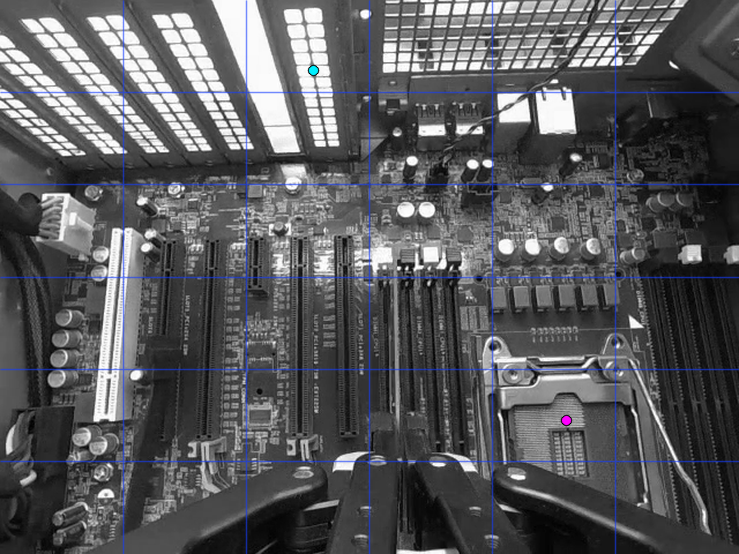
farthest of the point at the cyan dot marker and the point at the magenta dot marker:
The point at the magenta dot marker.
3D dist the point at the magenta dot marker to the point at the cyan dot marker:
17.9 cm.
